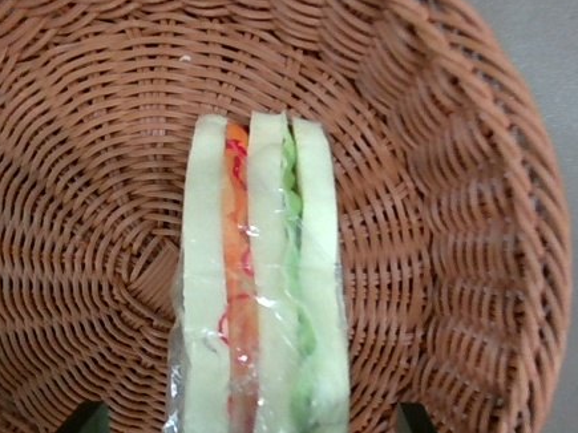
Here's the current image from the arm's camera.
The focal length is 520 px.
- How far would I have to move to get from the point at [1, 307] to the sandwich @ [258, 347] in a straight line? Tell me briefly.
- The vector from the point at [1, 307] to the sandwich @ [258, 347] has a length of 15 cm.
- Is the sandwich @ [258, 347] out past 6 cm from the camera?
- yep
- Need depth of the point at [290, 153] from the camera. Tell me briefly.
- Measured from the camera, the point at [290, 153] is 18 cm away.
